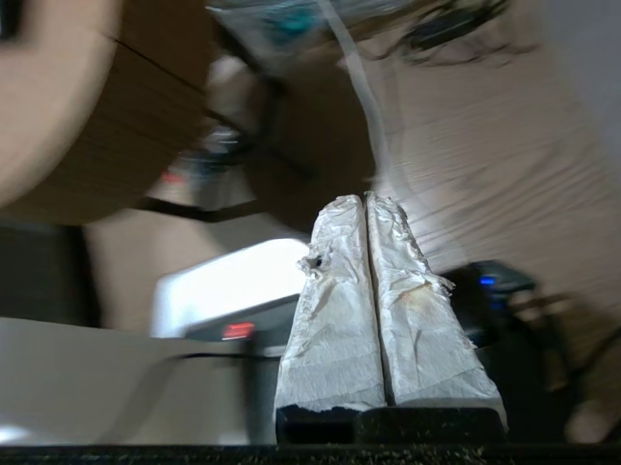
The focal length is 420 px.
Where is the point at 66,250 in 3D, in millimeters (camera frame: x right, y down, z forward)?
(-584, 44, 1012)

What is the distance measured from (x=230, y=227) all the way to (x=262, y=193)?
4.46 inches

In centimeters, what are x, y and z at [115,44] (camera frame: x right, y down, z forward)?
(-16.9, -16.4, 36.6)

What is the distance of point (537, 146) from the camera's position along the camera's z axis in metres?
0.751

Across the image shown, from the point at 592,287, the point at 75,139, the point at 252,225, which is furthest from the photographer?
the point at 252,225

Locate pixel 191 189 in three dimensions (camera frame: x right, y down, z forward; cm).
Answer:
(-30.6, -11.1, 107.9)

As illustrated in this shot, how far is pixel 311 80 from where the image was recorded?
0.966 meters

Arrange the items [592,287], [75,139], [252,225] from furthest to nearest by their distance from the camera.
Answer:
1. [252,225]
2. [592,287]
3. [75,139]

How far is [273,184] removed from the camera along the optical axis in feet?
3.204

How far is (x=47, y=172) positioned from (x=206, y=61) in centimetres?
20.5

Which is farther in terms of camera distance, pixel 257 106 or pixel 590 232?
pixel 257 106

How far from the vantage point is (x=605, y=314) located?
2.311ft

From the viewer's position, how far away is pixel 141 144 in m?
0.442

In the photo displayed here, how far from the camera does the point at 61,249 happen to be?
1003mm

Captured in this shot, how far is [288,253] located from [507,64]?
533 mm

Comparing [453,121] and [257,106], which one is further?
[257,106]

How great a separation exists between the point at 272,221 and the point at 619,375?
2.391 feet

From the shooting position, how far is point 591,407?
69.2 cm

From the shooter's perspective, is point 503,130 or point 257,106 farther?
point 257,106

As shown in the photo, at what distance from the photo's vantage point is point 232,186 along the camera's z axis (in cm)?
102.4

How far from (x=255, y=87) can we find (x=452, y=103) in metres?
0.479

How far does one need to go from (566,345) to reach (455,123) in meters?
0.460

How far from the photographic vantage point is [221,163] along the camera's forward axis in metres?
1.020
